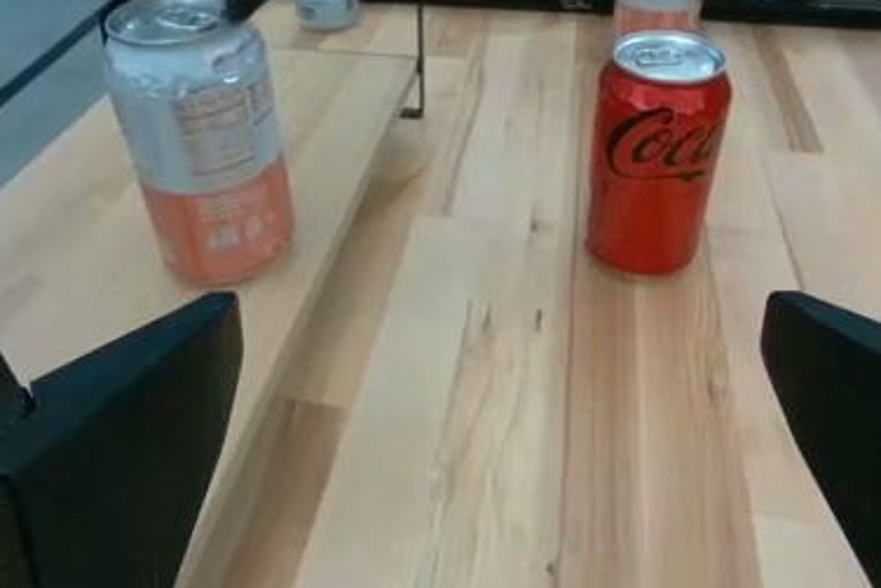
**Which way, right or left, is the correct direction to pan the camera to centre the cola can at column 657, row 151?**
right

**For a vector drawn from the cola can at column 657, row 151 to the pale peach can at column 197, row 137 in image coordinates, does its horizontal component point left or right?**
left

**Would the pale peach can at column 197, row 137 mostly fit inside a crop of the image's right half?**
no

